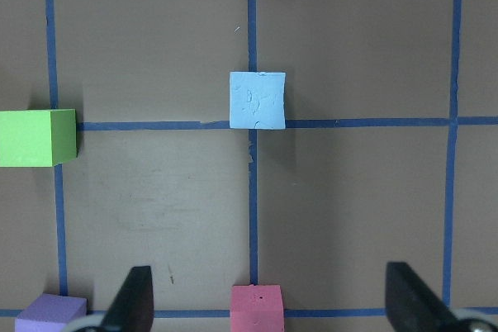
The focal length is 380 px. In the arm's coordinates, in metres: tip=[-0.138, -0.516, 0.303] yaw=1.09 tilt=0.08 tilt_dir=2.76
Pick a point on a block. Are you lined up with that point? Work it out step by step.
Block: pixel (33, 138)
Where the gripper would land: (251, 174)
Gap right in the picture: about -0.232 m
Gap up in the picture: about 0.051 m
Picture right, in the arm's axes = (cos(yaw), sin(yaw)) = (cos(1.09), sin(1.09)) = (0.462, 0.887)
Picture up, in the arm's axes = (-sin(yaw), cos(yaw)) = (-0.887, 0.462)
Move = gap right * picture right + gap up * picture up = -0.232 * (0.462, 0.887) + 0.051 * (-0.887, 0.462) = (-0.152, -0.182) m
New position = tip + move = (-0.138, -0.516) + (-0.152, -0.182) = (-0.290, -0.698) m
Length of the move = sqrt((-0.152)^2 + (-0.182)^2) = 0.237 m
Lined up (within 0.02 m)? 0.237 >= 0.02, so no
